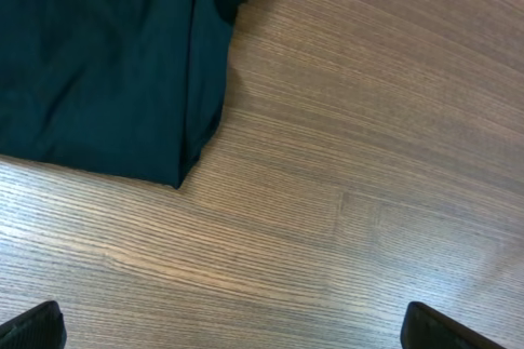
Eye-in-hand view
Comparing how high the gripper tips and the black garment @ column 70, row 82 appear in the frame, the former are lower.
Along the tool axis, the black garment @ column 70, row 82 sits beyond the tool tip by 143 millimeters.
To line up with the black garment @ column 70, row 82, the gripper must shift left.
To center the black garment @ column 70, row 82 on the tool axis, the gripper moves 97 millimeters left and 42 millimeters up.
